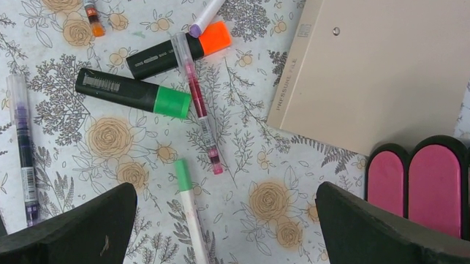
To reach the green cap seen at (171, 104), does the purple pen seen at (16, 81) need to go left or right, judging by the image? right
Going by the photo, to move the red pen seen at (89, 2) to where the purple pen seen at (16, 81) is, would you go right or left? left
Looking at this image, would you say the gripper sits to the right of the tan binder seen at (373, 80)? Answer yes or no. no
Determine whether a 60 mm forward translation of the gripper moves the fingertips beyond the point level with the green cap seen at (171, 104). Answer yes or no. no
